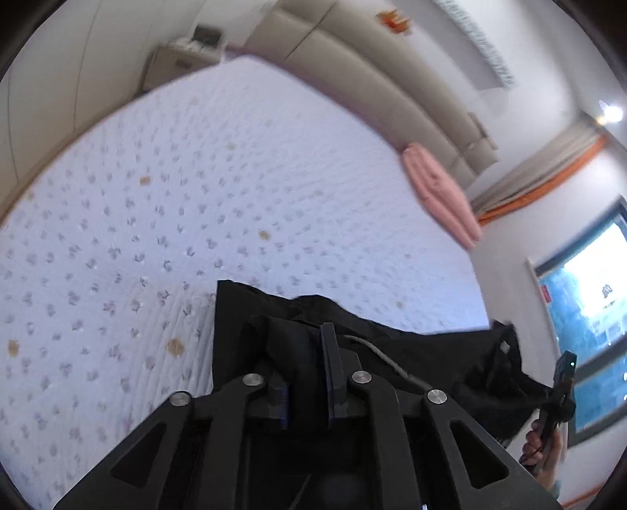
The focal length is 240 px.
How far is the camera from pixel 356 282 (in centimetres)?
45.8

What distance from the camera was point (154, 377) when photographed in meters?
0.190

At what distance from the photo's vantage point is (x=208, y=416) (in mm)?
61

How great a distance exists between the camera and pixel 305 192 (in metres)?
0.507

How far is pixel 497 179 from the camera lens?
1651 mm

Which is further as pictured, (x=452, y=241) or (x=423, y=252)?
(x=452, y=241)

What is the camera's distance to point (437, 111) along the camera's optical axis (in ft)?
3.871

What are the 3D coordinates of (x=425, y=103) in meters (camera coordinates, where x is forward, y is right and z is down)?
(1.156, 0.731, -1.055)

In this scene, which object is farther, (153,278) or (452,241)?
(452,241)

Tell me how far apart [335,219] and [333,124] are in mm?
661

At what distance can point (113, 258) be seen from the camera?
0.214 meters

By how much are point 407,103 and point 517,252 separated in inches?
59.01

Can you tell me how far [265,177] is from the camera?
45.3cm

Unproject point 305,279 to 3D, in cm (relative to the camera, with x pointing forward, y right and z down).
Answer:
(38.4, -0.9, 1.6)

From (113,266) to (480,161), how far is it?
211.6 centimetres

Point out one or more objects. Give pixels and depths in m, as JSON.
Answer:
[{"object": "headboard", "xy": [376, 90], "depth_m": 1.108}]

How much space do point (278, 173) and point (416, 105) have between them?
4.281ft
